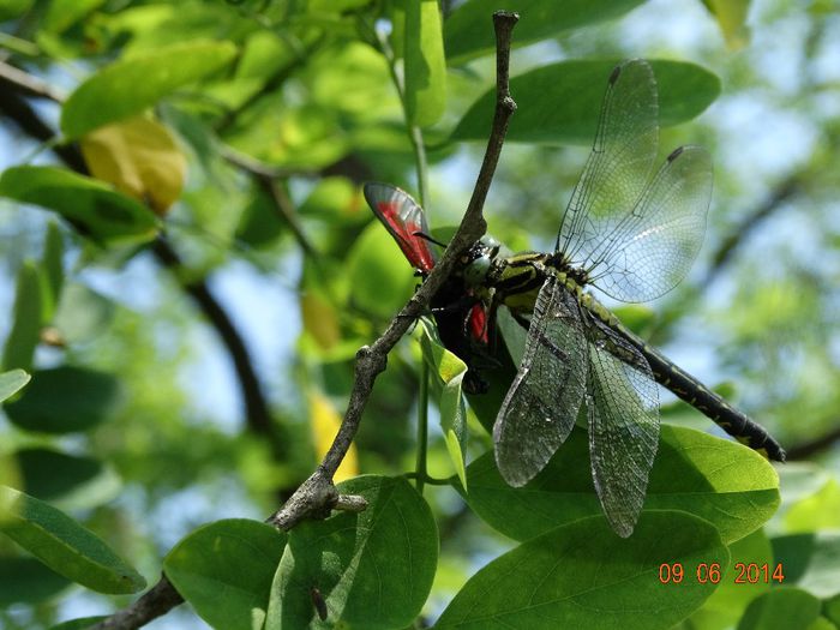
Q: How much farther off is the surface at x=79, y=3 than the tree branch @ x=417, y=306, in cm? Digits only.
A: 10.1
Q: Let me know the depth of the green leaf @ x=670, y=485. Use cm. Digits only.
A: 21.1
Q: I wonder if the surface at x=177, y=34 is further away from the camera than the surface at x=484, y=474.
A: Yep.
